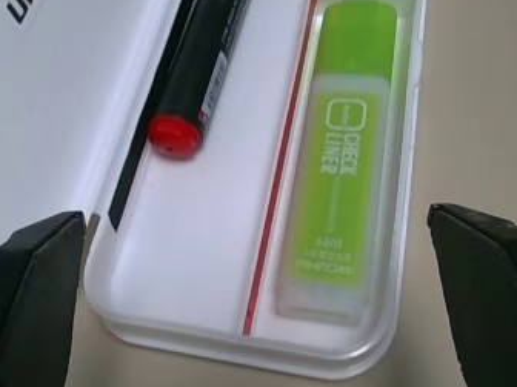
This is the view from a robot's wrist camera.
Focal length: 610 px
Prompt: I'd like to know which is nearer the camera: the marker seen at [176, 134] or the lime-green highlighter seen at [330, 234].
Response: The closer one is the lime-green highlighter.

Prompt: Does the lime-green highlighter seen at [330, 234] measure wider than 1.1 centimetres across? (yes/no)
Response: yes

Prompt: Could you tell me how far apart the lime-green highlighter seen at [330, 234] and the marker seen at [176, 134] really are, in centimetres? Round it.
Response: Estimated: 6 centimetres.

